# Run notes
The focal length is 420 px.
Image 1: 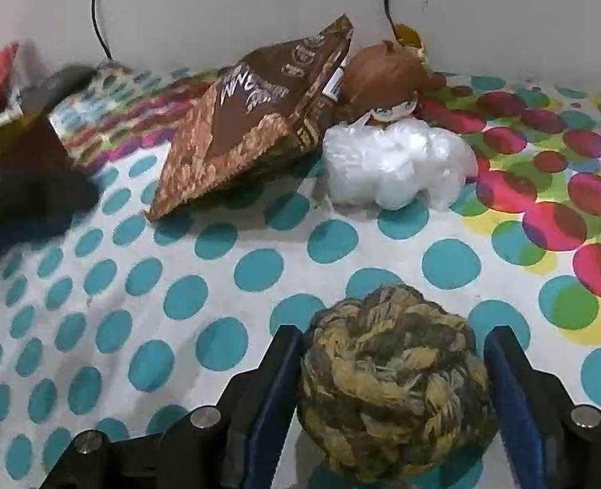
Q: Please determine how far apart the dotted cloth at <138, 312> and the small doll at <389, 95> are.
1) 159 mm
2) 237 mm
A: 1
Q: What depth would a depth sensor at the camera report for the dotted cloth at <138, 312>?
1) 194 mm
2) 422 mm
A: 1
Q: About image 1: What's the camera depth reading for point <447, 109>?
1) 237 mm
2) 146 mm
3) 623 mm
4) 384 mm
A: 1
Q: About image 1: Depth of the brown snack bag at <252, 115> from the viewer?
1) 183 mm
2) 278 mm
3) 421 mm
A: 1
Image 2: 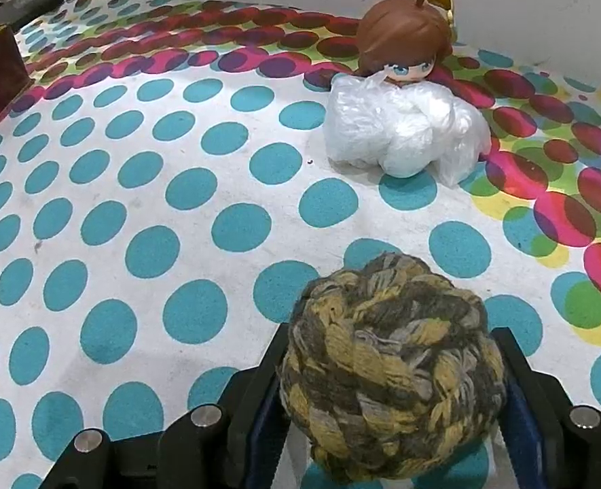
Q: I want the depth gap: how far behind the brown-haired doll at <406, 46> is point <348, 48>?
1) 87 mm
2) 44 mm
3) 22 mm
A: 1
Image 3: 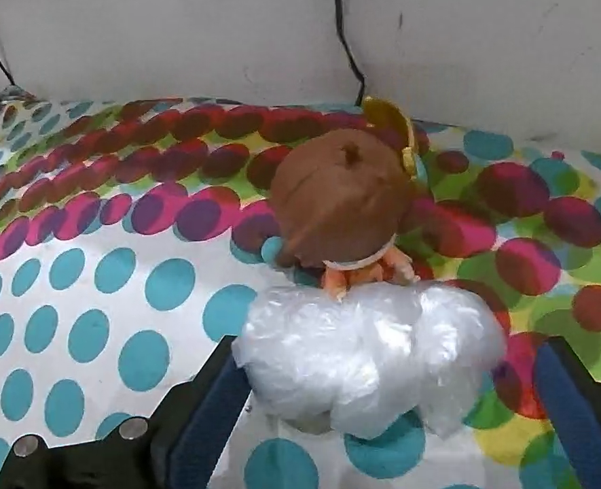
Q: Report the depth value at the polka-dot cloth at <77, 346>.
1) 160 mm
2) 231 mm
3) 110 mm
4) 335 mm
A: 1
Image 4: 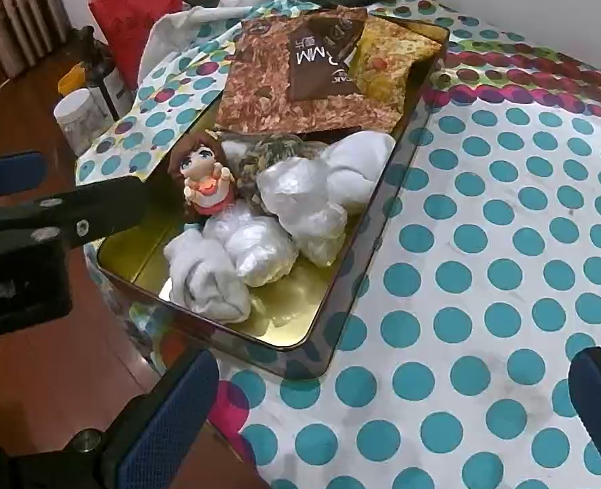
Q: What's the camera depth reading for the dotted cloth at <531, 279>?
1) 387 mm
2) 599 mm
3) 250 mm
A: 3
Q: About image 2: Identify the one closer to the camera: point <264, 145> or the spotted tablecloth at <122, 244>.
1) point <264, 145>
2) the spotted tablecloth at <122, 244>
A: 2
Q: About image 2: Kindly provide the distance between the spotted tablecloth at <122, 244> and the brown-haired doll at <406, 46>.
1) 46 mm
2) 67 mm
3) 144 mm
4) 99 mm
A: 3
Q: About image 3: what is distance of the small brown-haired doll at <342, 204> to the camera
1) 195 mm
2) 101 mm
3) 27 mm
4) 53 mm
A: 2
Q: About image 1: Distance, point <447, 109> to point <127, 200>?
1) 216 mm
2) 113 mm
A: 1
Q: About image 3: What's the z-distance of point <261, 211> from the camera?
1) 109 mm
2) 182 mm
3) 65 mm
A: 2
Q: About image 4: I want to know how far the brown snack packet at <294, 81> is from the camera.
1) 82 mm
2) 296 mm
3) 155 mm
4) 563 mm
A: 2
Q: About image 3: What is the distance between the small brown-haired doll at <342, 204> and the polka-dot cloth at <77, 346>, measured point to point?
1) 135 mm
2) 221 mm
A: 1
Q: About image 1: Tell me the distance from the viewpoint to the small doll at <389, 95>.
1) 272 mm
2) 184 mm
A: 2
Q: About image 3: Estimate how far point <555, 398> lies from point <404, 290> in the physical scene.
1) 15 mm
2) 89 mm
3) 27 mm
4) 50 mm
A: 4
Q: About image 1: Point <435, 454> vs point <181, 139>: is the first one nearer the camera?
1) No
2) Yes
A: 2
